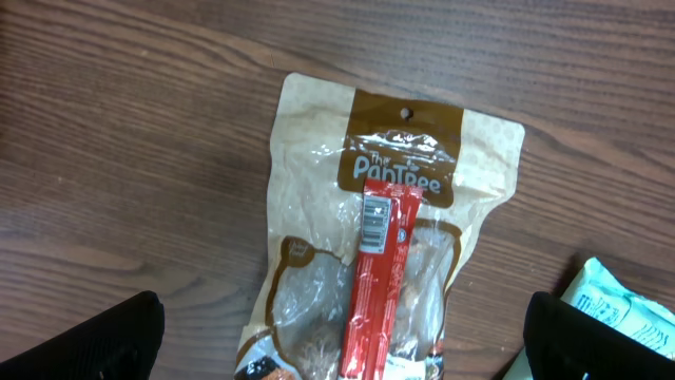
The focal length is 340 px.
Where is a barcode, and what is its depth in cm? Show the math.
Pixel: (375, 205)
Endpoints: (372, 253), (377, 197)
Size in pixels = sqrt((377 - 372)^2 + (253 - 197)^2) = 56 px
True size: about 3.2 cm
Depth = focal length * true size / size in pixels = 340 * 3.2 / 56 = 19.4 cm
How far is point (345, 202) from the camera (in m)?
0.199
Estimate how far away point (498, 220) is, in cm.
23.1
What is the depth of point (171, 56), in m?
0.211
